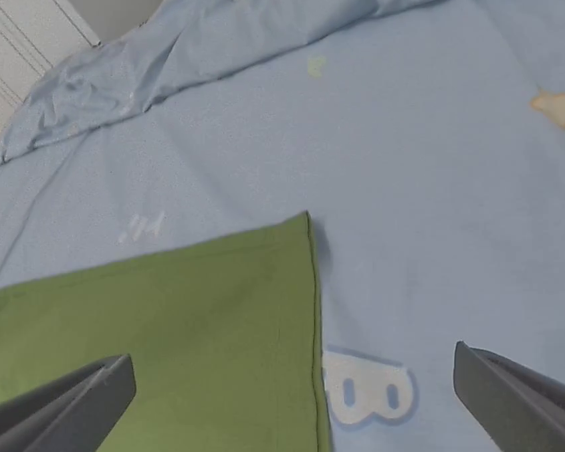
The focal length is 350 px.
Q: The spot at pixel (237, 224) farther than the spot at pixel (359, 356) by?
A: around 8.6 cm
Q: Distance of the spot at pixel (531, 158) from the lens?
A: around 16.4 cm
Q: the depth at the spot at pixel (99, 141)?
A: around 49.0 cm
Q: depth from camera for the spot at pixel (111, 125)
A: around 50.5 cm
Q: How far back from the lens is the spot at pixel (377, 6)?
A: around 31.2 cm
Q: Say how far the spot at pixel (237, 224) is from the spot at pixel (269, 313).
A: around 7.7 cm
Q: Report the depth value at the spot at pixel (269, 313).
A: around 19.1 cm
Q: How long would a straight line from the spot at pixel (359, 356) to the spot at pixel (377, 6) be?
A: around 33.4 cm
